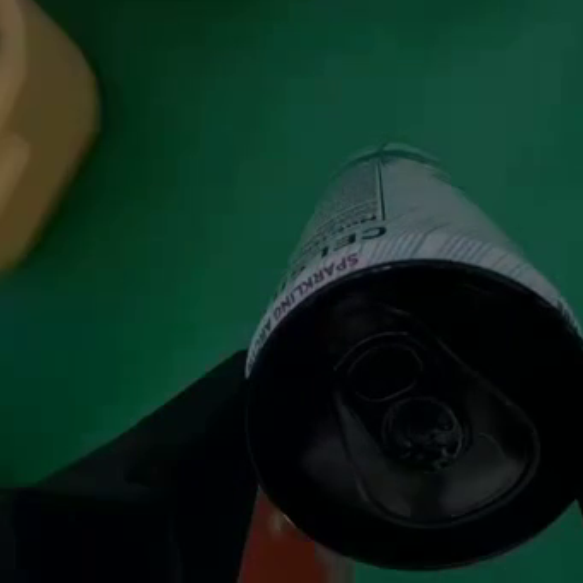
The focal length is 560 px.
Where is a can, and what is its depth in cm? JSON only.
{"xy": [423, 400], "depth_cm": 8.4}
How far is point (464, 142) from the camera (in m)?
0.32
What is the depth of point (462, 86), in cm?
31.5
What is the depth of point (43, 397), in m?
0.33
